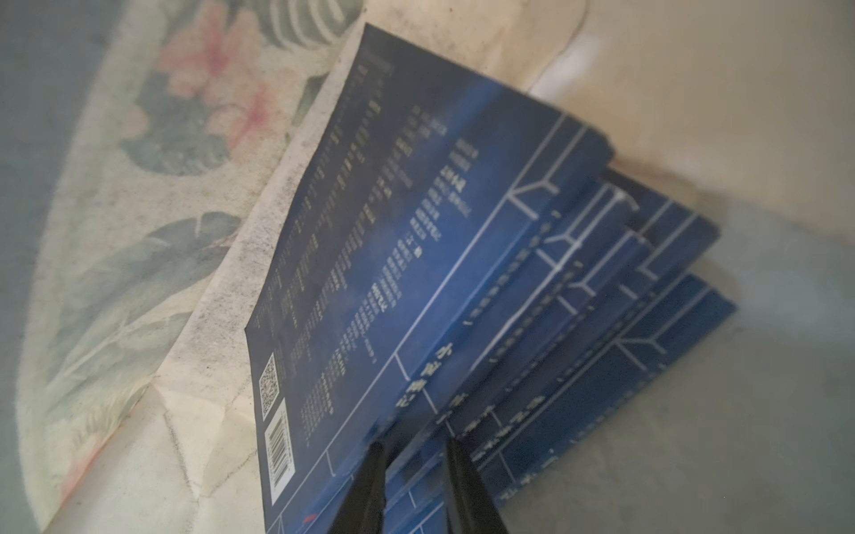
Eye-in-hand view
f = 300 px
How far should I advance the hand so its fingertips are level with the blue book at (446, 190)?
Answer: Roughly 16 millimeters.
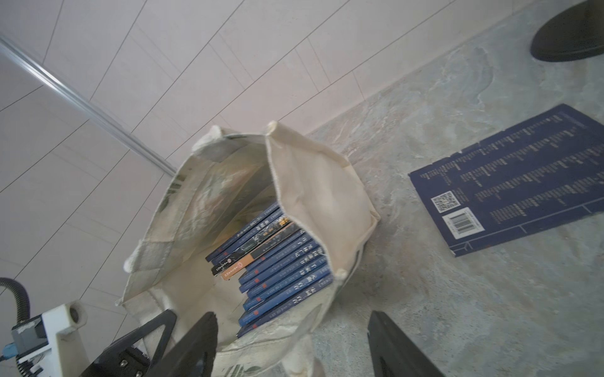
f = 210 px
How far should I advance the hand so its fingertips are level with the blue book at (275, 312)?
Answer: Roughly 112 millimeters.
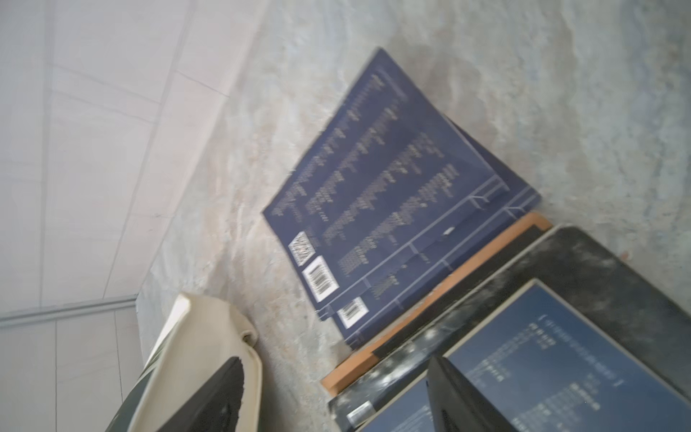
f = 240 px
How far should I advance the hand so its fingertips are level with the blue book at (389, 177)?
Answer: Roughly 134 millimeters.
